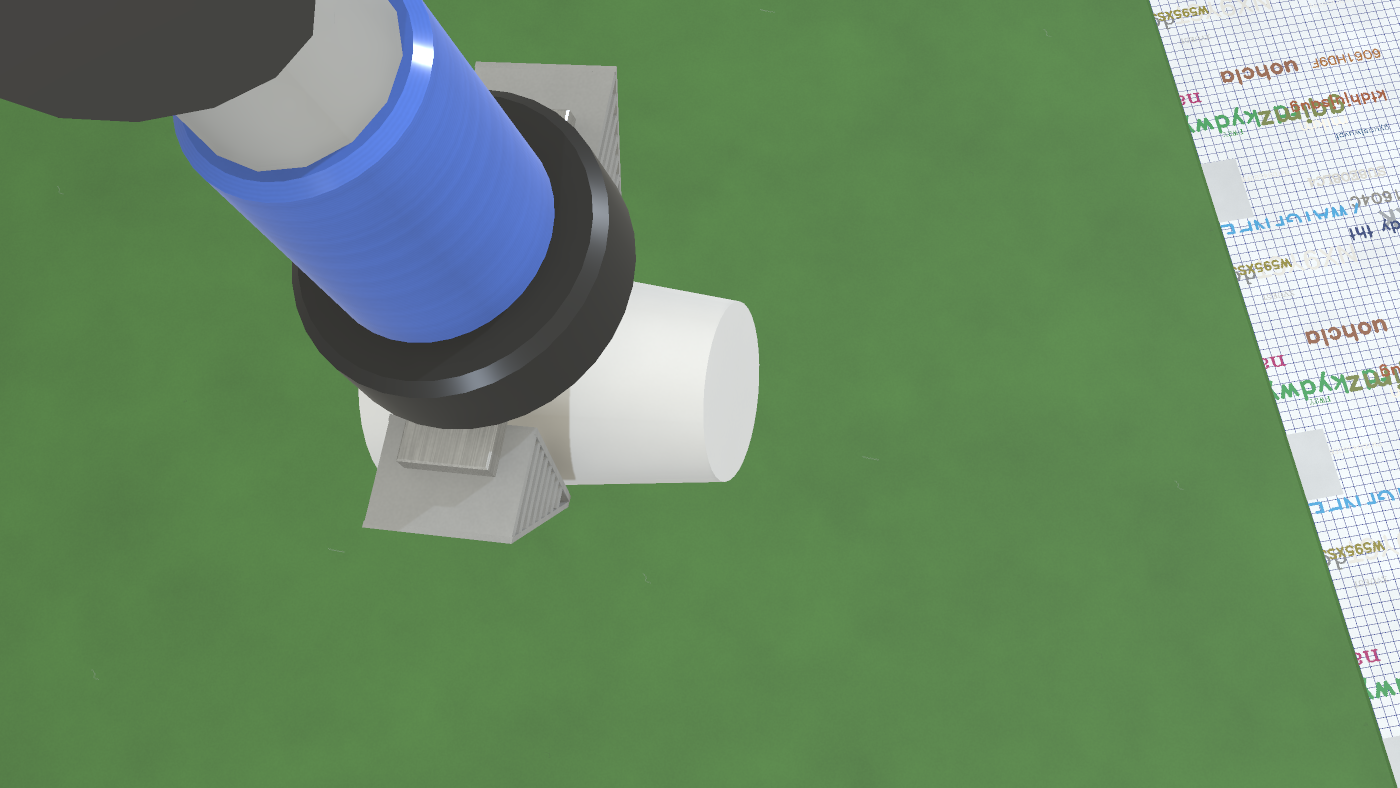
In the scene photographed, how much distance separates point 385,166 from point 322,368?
1.533 ft

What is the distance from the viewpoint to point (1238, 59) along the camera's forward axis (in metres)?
1.88

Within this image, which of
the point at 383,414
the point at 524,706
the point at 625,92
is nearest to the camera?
the point at 383,414

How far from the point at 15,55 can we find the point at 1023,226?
60.2 centimetres

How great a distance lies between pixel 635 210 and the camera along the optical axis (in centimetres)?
89.9

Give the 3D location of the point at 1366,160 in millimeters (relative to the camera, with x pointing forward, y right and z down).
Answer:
(1841, 578, -202)

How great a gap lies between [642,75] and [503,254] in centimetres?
47.6

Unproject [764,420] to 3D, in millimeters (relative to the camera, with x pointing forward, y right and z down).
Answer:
(860, 26, 11)

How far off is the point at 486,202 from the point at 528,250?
0.03 meters

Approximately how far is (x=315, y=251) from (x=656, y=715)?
0.41 metres

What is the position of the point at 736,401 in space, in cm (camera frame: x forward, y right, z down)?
(56.3, 1.0, 0.2)

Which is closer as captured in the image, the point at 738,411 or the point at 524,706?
the point at 738,411

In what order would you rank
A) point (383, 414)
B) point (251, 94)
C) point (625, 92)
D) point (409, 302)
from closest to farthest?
point (251, 94)
point (409, 302)
point (383, 414)
point (625, 92)

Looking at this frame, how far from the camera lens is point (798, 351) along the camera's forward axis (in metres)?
0.87

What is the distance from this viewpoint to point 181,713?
0.81 m

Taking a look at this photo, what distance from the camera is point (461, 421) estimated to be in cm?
49.3

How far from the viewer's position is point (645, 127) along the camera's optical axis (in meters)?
0.92

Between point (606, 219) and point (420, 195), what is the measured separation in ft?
0.22

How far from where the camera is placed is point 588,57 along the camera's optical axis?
92.9cm

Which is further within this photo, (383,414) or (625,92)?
(625,92)

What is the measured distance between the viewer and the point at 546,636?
0.82 m

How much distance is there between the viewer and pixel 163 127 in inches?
36.03

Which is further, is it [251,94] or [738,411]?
[738,411]
